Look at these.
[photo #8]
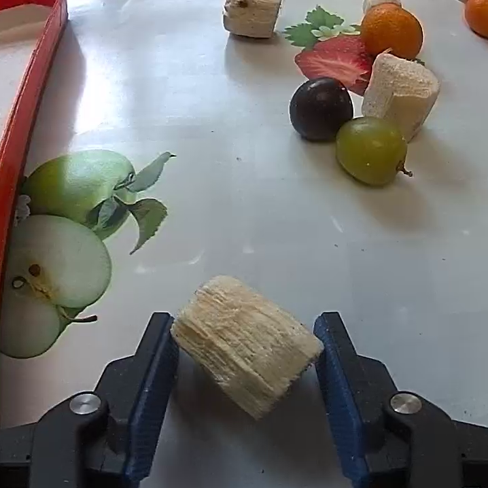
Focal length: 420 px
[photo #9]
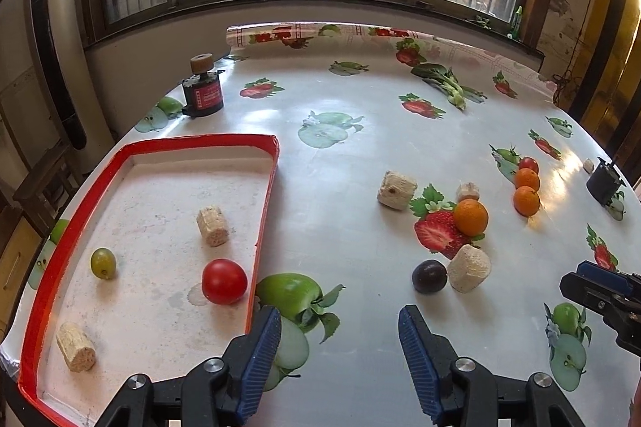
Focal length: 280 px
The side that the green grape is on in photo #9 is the left.
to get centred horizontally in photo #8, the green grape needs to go left.
